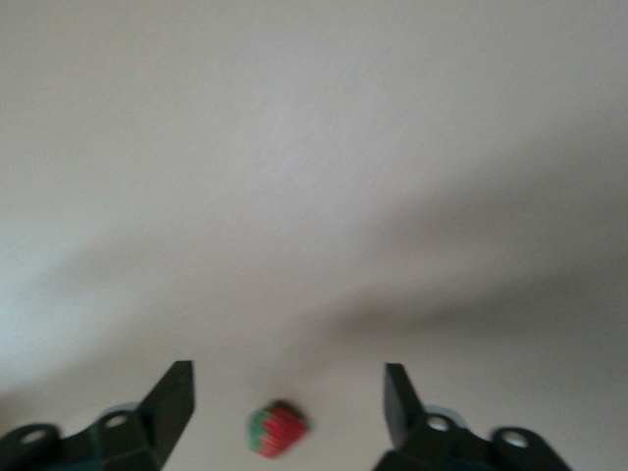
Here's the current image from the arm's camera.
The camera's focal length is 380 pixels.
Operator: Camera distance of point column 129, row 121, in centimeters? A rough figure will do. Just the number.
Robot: 26
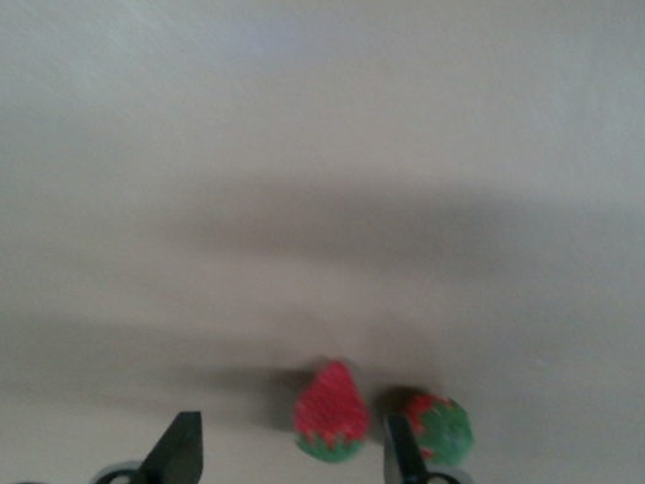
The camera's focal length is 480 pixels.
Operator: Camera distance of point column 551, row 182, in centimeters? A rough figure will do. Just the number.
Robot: 19
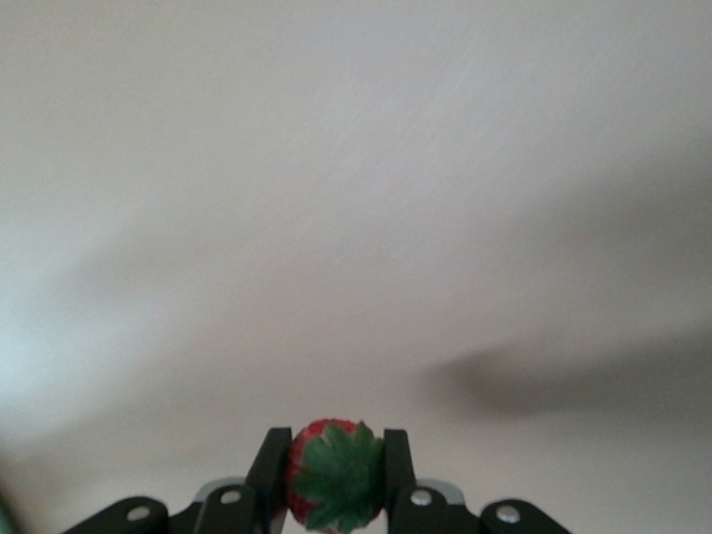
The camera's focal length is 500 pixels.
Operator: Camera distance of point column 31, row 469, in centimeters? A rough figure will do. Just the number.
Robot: 37
